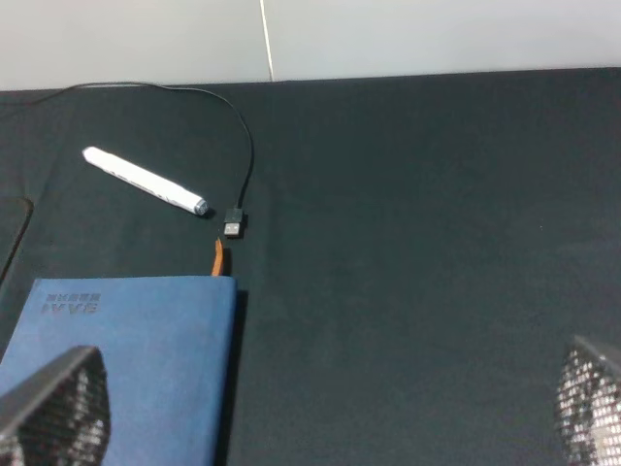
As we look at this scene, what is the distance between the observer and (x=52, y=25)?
62.5cm

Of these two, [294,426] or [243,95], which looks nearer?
[294,426]

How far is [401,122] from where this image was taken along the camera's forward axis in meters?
0.596

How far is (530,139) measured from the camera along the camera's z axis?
1.846 ft

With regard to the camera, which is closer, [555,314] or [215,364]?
[215,364]

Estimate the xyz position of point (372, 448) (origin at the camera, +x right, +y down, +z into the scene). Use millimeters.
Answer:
(38, 135, 378)

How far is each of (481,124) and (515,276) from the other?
188 millimetres

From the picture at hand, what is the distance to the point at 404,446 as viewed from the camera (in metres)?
0.377

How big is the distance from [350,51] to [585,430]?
57.5 cm

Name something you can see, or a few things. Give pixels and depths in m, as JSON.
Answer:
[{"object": "dark blue notebook", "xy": [125, 359], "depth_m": 0.409}, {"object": "orange ribbon", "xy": [218, 258], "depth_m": 0.474}, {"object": "USB plug", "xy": [235, 222], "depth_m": 0.507}, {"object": "white pen", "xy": [144, 179], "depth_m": 0.546}]

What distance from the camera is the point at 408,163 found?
55.4 cm

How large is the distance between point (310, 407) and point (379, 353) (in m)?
0.063

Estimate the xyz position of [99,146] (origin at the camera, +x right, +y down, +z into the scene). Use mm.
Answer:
(-216, -90, 603)

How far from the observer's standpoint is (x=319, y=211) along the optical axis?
0.520 meters

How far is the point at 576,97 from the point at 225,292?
0.408m

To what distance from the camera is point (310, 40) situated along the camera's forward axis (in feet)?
2.056

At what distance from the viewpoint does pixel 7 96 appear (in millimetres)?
673

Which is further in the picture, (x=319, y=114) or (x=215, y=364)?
(x=319, y=114)
